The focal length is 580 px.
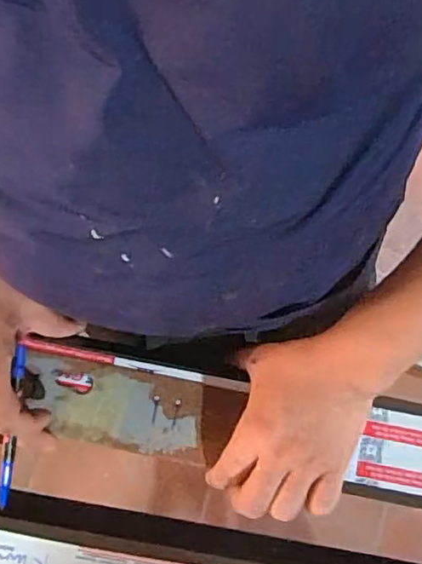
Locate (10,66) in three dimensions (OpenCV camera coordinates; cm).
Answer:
(-8.1, -8.6, 25.1)

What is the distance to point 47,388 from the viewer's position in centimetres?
50.2

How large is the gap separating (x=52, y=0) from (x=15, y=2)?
14mm

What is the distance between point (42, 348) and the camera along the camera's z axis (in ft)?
1.671

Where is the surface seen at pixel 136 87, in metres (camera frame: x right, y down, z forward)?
(-0.029, -0.077, 0.245)

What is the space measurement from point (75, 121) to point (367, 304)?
0.845 ft

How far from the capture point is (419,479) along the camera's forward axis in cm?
47.4

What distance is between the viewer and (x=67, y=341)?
524 millimetres

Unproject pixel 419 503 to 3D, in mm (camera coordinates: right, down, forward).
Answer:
(174, 186, 464)

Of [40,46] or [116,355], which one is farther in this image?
[116,355]

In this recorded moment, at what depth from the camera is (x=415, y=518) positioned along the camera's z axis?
1.345m

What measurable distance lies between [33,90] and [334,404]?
299 mm

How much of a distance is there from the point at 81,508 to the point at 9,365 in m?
0.160

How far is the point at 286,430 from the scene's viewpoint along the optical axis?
0.427m

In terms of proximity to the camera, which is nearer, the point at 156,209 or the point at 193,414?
the point at 156,209

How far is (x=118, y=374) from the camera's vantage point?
1.664ft

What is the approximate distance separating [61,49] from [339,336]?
0.929ft

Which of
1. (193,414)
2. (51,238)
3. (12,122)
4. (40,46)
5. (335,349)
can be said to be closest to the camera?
(40,46)

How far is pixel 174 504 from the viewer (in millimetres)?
1278

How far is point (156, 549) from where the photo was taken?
1.564 feet

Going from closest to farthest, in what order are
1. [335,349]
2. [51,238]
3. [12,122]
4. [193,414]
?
[12,122] → [51,238] → [335,349] → [193,414]

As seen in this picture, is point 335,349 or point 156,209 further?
point 335,349

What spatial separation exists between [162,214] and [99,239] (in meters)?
0.035
